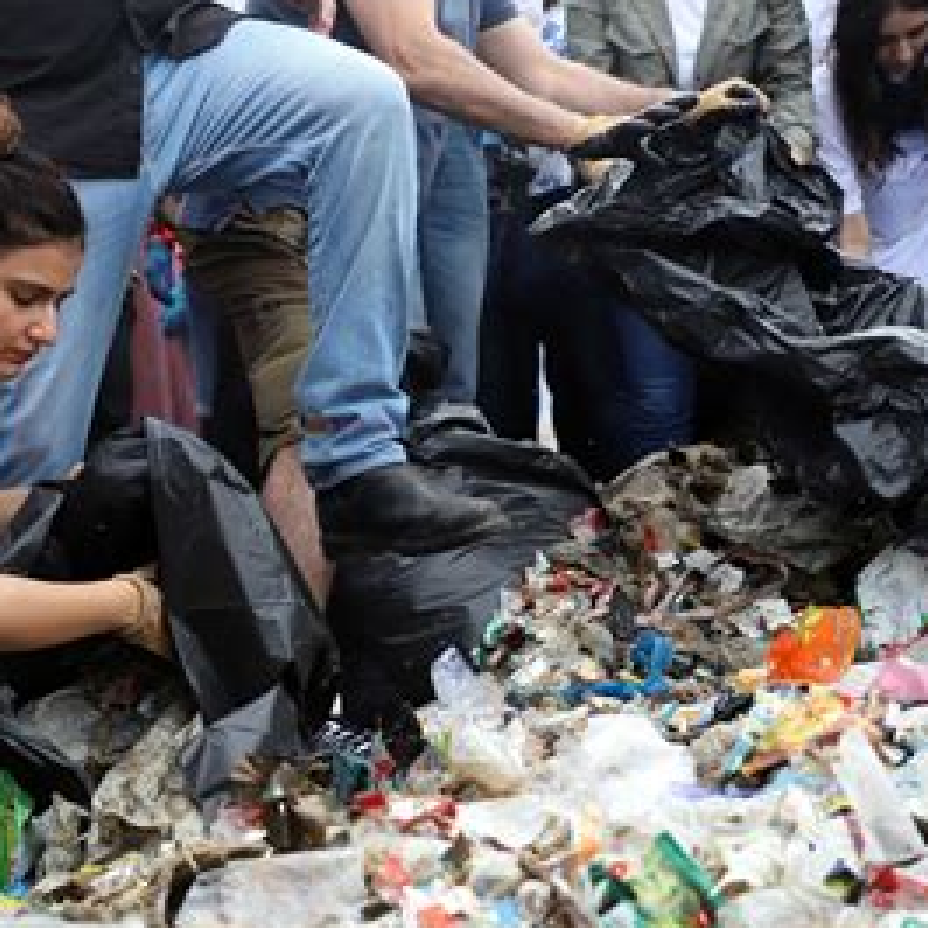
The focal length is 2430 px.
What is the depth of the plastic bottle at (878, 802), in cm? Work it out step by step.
Edges: (844, 730), (904, 862)
True size ≈ 17.7 cm
Size in the image = √((904 - 844)² + (862 - 730)²) = 145 px
Distance = focal length × true size / size in the image = 2430 × 17.7 / 145 = 296.6 cm
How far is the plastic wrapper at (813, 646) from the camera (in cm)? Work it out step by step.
Edges: (767, 646), (859, 646)
True size ≈ 15.1 cm
Size in the image = 859 - 767 = 92 px
Distance = focal length × true size / size in the image = 2430 × 15.1 / 92 = 398.8 cm
